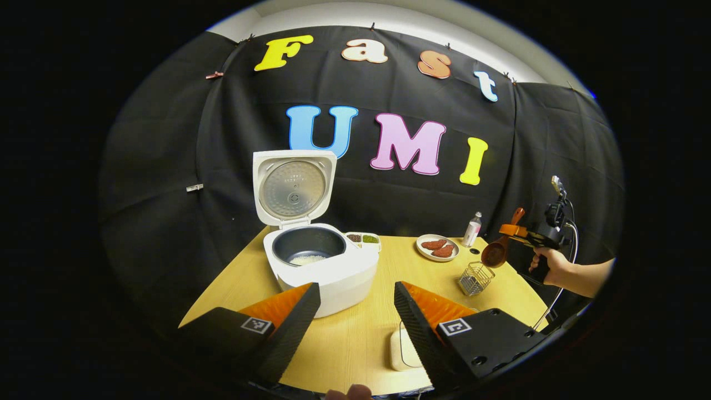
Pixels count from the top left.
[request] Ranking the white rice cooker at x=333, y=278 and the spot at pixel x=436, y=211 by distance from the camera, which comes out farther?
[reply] The spot at pixel x=436, y=211 is further.
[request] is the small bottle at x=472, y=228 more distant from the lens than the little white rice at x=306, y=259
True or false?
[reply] True.
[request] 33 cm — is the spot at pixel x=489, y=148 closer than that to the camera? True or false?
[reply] False.
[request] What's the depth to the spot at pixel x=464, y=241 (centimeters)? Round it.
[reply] Somewhere near 77 cm.
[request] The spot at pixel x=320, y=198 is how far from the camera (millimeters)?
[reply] Around 578 mm.
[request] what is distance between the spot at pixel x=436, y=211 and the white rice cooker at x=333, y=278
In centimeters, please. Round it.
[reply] 78 cm
